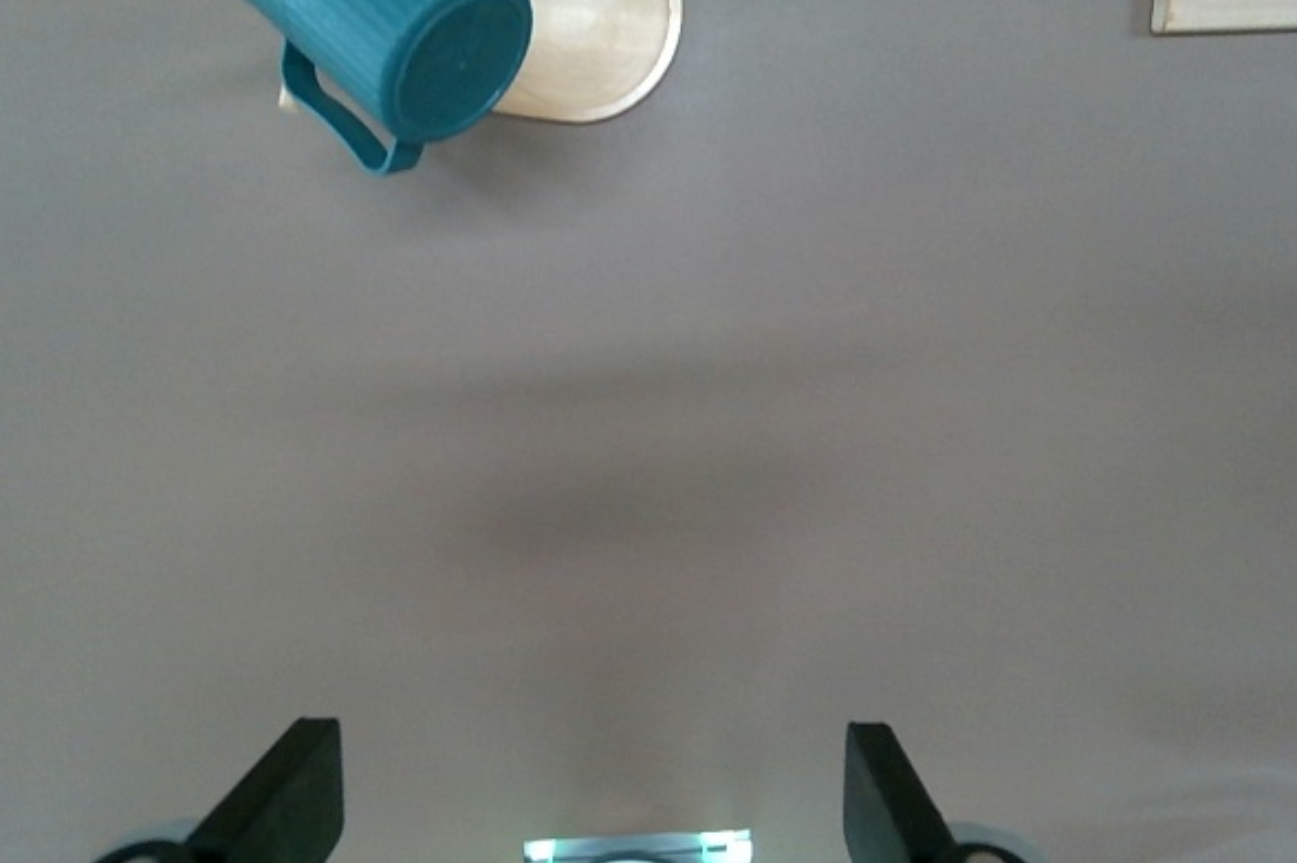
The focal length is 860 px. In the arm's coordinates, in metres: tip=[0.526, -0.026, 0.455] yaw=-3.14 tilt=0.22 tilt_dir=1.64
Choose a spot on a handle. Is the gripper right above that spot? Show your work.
Handle: at (384, 159)
Spot straight below the gripper: (626, 307)
Offset right in the picture: about -0.101 m
Offset up in the picture: about 0.105 m
Picture right, in the arm's axes = (cos(yaw), sin(yaw)) = (cos(-3.14), sin(-3.14)) = (-1.000, -0.002)
Picture up, in the arm's axes = (-sin(yaw), cos(yaw)) = (0.002, -1.000)
Move = offset right * picture right + offset up * picture up = -0.101 * (-1.000, -0.002) + 0.105 * (0.002, -1.000) = (0.101, -0.105) m
New position = tip + move = (0.526, -0.026) + (0.101, -0.105) = (0.627, -0.131) m
Distance to move = sqrt(0.101^2 + (-0.105)^2) = 0.146 m
Lined up (within 0.02 m)? 0.146 >= 0.02, so no
